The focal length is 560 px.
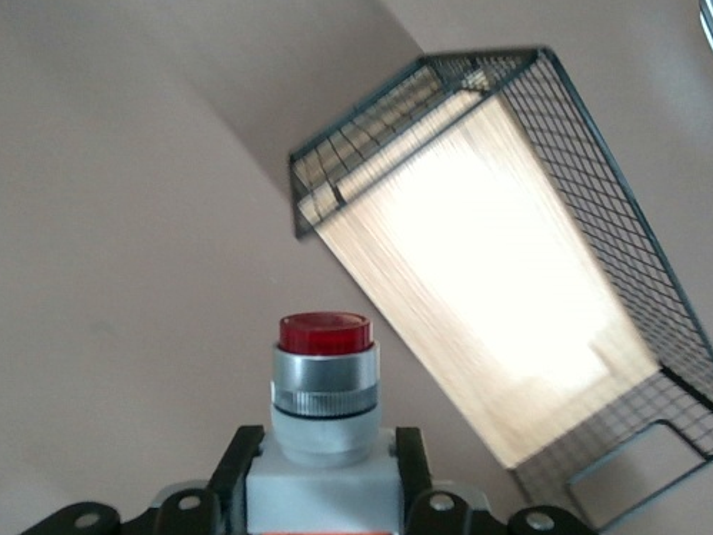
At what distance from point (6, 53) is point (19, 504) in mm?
467

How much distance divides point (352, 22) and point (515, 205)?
0.23 meters

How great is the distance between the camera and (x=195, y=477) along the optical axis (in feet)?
2.05

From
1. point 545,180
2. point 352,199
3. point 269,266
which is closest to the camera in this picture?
point 352,199

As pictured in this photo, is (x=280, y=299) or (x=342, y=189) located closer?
(x=342, y=189)

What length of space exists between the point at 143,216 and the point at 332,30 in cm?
24.1

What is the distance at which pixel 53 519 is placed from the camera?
11.0cm

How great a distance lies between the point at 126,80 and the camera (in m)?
0.48

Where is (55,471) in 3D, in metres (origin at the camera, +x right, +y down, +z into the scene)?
(-0.326, 0.220, 0.597)

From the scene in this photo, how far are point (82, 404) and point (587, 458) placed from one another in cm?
58.3

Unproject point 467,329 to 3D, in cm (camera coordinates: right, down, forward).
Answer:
(8.3, 4.6, 41.3)

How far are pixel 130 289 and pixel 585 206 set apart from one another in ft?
1.37

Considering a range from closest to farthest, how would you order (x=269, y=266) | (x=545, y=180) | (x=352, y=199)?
1. (x=352, y=199)
2. (x=545, y=180)
3. (x=269, y=266)

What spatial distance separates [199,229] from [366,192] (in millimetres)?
291

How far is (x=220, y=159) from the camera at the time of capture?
509 millimetres

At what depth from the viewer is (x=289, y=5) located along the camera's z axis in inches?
18.63

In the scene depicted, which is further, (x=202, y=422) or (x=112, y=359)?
(x=202, y=422)

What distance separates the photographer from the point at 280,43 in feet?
1.58

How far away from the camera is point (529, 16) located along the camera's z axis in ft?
1.64

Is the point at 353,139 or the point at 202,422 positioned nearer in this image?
the point at 353,139

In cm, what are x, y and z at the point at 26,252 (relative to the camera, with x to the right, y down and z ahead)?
(-30.7, -1.4, 51.6)

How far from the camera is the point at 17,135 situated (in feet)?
1.58

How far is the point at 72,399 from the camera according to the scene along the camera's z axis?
57.1 centimetres
